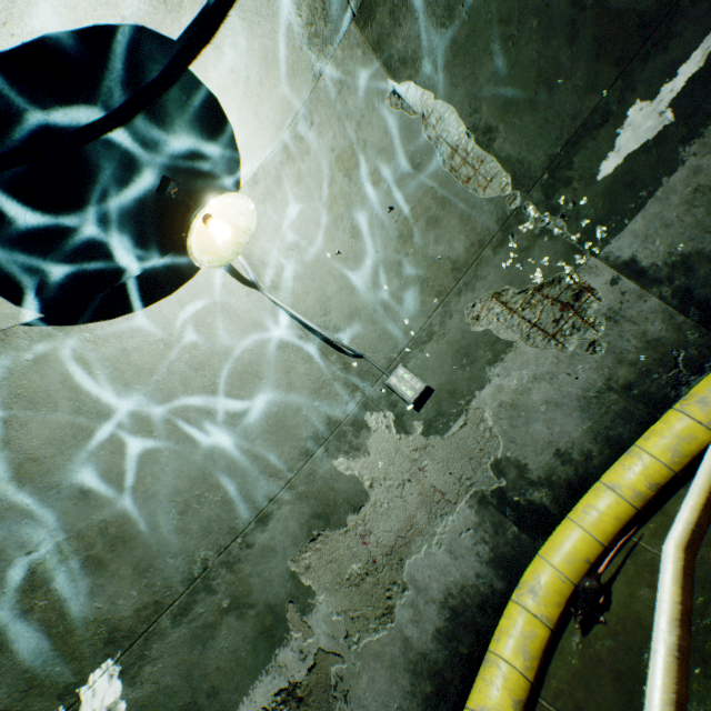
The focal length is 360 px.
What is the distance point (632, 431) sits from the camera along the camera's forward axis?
372cm

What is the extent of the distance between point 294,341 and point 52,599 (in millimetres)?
2654

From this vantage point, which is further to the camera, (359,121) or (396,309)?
(396,309)

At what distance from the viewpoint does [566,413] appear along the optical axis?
152 inches

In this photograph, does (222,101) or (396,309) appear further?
(396,309)

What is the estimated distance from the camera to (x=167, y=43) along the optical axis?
5.80ft

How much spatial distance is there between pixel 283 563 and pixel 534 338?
348 centimetres

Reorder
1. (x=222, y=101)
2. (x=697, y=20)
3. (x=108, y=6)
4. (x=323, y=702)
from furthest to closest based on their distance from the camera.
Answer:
(x=697, y=20), (x=323, y=702), (x=222, y=101), (x=108, y=6)

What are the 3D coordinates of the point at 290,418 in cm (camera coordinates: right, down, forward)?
(-70, 67, 381)

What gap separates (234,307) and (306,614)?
2.87 metres

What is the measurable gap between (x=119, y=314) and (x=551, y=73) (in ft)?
14.3

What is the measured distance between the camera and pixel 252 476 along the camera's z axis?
355 cm

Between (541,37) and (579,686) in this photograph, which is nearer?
(579,686)

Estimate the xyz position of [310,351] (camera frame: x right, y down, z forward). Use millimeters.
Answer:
(-488, -42, 3857)

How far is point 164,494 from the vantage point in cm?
306

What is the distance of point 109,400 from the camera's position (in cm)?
271

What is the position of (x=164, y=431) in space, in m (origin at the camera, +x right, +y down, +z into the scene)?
(-1.65, 0.66, 3.09)

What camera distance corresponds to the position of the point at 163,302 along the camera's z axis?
2789 millimetres

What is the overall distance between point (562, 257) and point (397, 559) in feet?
11.8

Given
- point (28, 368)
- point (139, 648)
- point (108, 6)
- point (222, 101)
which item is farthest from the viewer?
point (139, 648)

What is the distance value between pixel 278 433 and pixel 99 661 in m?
2.06

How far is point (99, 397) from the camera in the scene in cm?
265

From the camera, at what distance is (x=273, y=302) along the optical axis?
11.5 feet
